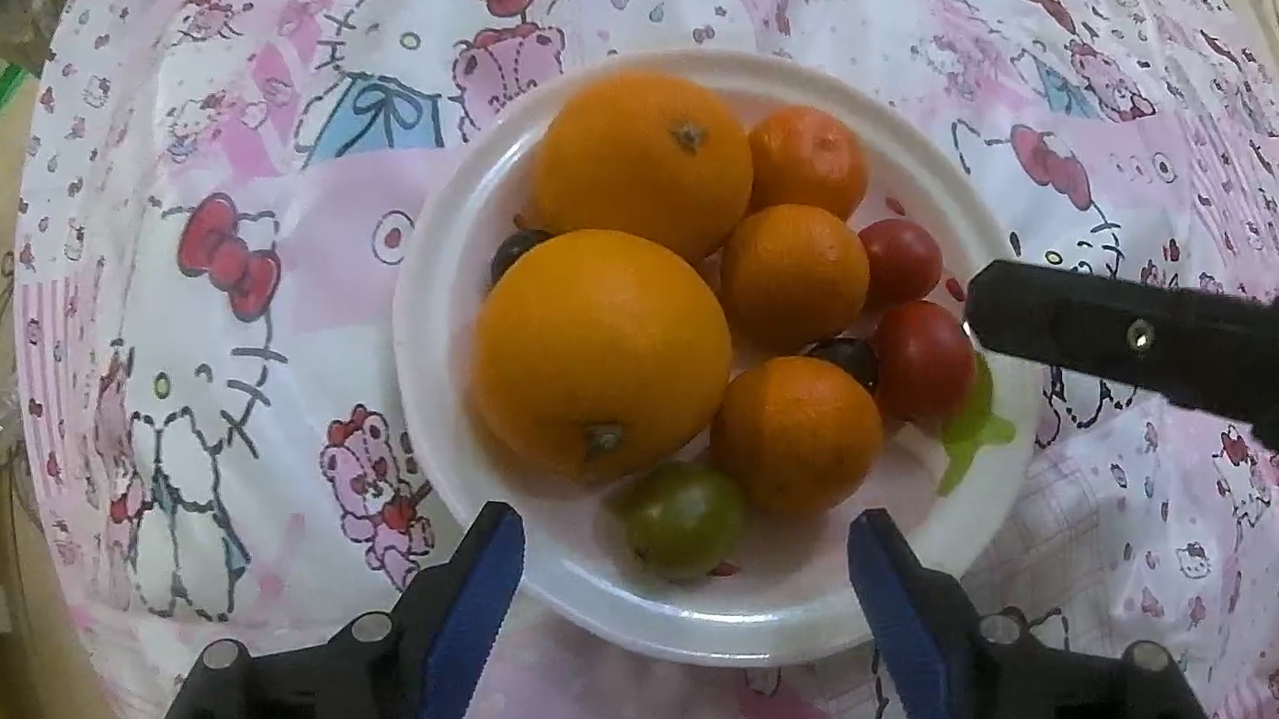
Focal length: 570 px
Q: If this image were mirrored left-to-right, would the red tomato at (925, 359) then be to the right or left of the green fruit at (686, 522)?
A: left
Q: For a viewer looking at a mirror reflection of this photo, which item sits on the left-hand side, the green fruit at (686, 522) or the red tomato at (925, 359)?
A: the red tomato
